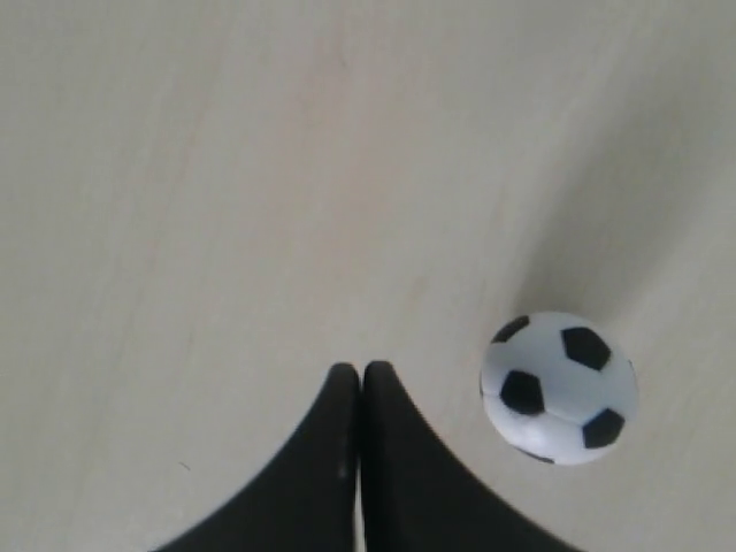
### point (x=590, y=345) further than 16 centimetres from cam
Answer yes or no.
No.

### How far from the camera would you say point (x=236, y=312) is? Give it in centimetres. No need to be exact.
Approx. 15 centimetres.

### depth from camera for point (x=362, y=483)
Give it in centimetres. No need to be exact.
Approx. 10 centimetres.

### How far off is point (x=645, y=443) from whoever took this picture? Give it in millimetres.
Approx. 157 millimetres.

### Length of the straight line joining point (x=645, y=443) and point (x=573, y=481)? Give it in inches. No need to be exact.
Approx. 1 inch.

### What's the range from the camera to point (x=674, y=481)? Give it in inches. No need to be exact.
Approx. 6 inches.

